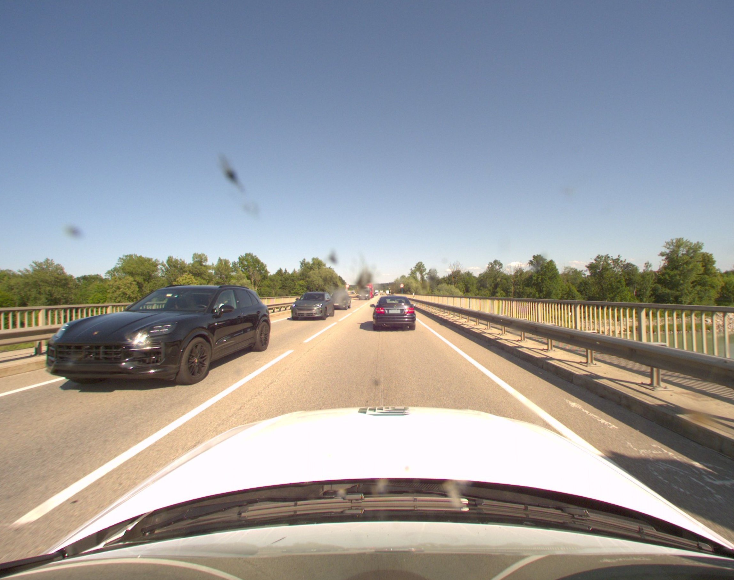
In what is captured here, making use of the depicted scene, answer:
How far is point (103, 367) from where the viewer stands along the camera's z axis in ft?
15.7

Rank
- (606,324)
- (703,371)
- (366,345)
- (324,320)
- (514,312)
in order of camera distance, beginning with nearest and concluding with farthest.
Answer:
1. (703,371)
2. (606,324)
3. (366,345)
4. (514,312)
5. (324,320)

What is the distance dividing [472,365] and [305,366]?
3532 millimetres

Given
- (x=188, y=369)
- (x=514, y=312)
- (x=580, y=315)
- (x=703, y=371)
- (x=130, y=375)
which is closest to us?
(x=703, y=371)

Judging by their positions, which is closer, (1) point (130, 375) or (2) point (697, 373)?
(2) point (697, 373)

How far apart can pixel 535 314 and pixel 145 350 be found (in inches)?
394

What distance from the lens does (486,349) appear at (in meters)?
8.32

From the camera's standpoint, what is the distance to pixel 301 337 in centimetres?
1084

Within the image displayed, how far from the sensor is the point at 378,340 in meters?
10.1

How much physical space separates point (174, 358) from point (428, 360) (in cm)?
486

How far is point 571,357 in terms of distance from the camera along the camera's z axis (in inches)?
242

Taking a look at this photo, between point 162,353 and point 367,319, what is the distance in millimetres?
14199

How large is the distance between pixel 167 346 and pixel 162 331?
30 centimetres

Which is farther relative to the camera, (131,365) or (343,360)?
(343,360)

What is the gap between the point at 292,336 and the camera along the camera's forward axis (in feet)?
36.7

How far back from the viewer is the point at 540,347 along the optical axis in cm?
737

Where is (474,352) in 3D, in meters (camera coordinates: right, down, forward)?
(2.76, 1.58, 7.84)

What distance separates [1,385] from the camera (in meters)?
5.48

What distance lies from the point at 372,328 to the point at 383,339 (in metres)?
3.34

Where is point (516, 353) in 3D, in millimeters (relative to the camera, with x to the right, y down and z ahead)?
(3505, 1483, 7144)

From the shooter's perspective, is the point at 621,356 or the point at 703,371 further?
the point at 621,356

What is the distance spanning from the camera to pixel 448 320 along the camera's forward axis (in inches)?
594

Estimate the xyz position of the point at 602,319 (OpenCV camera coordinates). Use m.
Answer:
(5.26, 0.66, 6.73)
